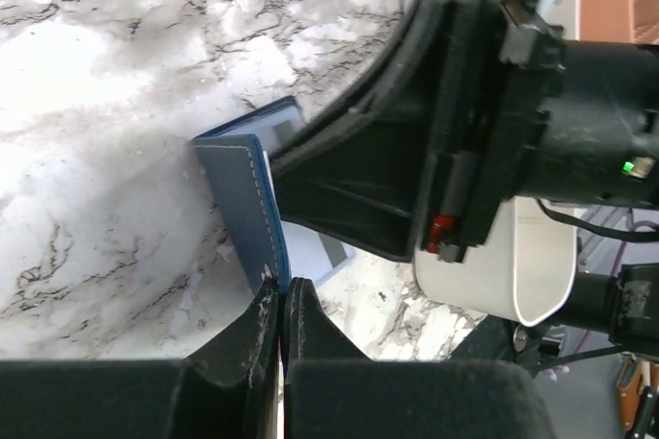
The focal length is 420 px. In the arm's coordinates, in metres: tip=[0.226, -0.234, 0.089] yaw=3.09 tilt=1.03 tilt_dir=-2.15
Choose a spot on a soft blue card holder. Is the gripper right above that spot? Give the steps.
Soft blue card holder: at (284, 251)
Spot straight below the gripper: (197, 269)
Gap right in the picture ≈ -0.009 m (measured parallel to the ground, though from here the point appears right of the landing spot)
Gap up in the picture ≈ 0.014 m
Picture right, in the arm's axes = (cos(yaw), sin(yaw)) = (cos(3.09), sin(3.09)) = (-0.999, 0.052)
Picture up, in the arm's axes = (-sin(yaw), cos(yaw)) = (-0.052, -0.999)
Move = gap right * picture right + gap up * picture up = -0.009 * (-0.999, 0.052) + 0.014 * (-0.052, -0.999) = (0.008, -0.014) m
New position = tip + move = (0.226, -0.234) + (0.008, -0.014) = (0.234, -0.248) m
Length of the move = sqrt(0.008^2 + (-0.014)^2) = 0.016 m
Lined up (within 0.02 m)? 0.016 < 0.02, so yes
